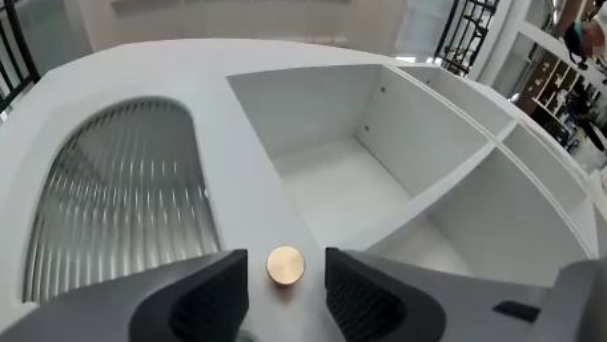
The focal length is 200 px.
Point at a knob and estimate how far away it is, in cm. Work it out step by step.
Position in the image: (286, 265)
Endpoints: (266, 266), (304, 266)
Span in pixels = 304 - 266 = 38 px
Real span ~ 2.0 cm
Distance from the camera = focal length * real span / span in pixels = 200 * 2.0 / 38 = 10.5 cm
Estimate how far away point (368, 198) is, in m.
0.458
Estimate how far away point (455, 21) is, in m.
2.915
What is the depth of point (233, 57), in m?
1.016
